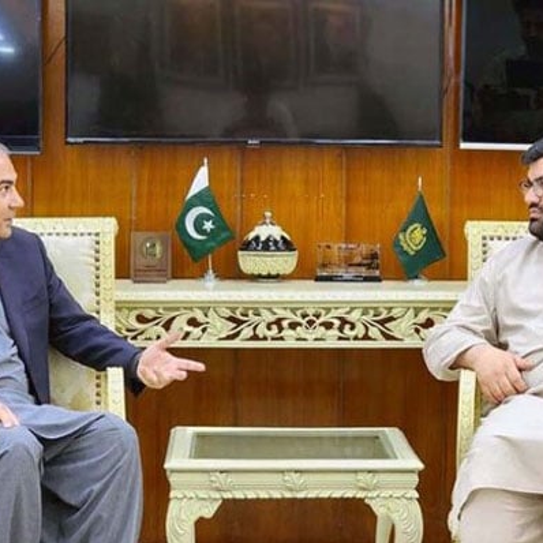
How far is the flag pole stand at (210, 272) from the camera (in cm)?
345.3
